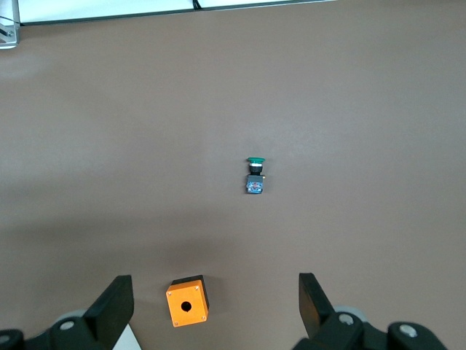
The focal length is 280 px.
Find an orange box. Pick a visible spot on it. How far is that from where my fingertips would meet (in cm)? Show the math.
Where the fingertips would meet: pixel (216, 278), depth ≈ 16.4 cm
Orange box: pixel (186, 295), depth ≈ 59.3 cm
Ahead = object depth − fingertip depth = 59.3 − 16.4 = 42.9 cm
Right of the fingertips ≈ -9.0 cm
Down from the fingertips ≈ 19.2 cm
Distance = √(ahead² + right² + down²) = √(42.9² + (-9.0)² + 19.2²) = 47.9 cm
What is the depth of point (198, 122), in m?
0.64
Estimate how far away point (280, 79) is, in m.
0.63
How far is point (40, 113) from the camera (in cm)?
64.7
